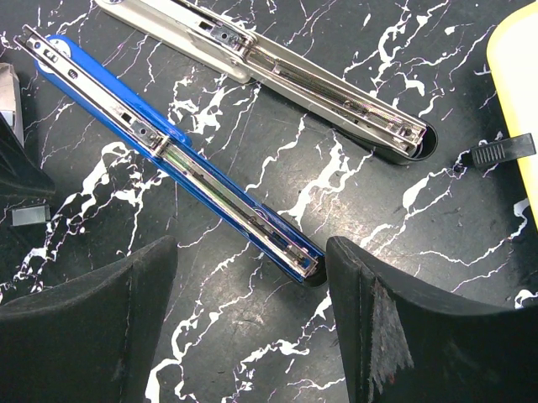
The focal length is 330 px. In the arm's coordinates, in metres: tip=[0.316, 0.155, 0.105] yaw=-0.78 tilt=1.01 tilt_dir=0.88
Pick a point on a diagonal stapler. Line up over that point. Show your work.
Diagonal stapler: pixel (241, 54)
Where the gripper would land: (268, 243)
Gap right in the image: about -0.018 m
Gap up in the image: about 0.130 m
Image right, in the arm's axes = (cos(yaw), sin(yaw)) = (cos(-0.78), sin(-0.78)) = (0.711, -0.703)
Image up, in the arm's axes = (-sin(yaw), cos(yaw)) = (0.703, 0.711)
Move = gap right * image right + gap up * image up = -0.018 * (0.711, -0.703) + 0.130 * (0.703, 0.711) = (0.079, 0.105) m
New position = tip + move = (0.316, 0.155) + (0.079, 0.105) = (0.395, 0.260) m
Length of the move = sqrt(0.079^2 + 0.105^2) = 0.131 m
Already lined up (within 0.02 m)? 0.131 >= 0.02, so no
